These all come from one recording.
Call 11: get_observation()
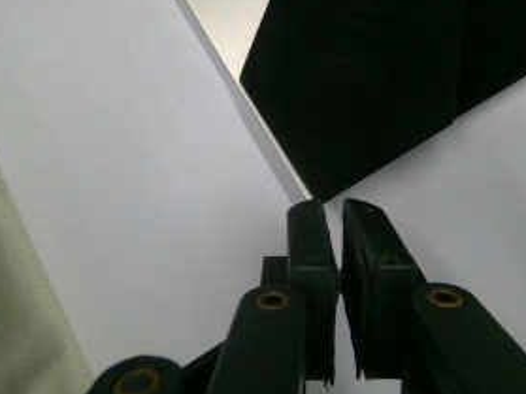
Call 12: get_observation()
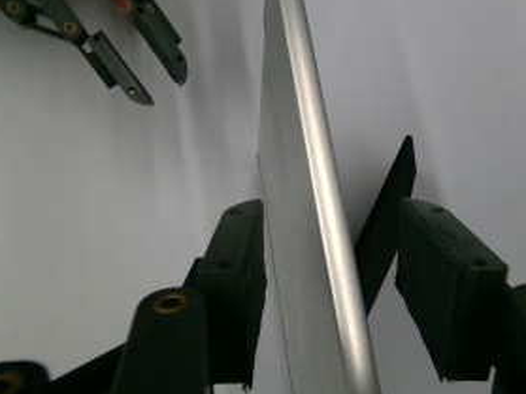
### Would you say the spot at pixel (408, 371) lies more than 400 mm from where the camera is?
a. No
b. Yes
a.

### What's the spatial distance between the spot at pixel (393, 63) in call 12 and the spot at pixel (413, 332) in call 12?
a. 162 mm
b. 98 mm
a.

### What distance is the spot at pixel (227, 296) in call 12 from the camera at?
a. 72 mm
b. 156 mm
a.

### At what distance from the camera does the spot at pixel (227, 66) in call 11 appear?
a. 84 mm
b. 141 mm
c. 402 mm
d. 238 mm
b.

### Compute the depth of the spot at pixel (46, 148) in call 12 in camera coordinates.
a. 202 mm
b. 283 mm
b.

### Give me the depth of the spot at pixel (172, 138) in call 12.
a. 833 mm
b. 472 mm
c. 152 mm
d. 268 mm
d.

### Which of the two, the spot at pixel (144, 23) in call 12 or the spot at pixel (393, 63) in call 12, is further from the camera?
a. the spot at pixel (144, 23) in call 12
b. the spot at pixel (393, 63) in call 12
b.

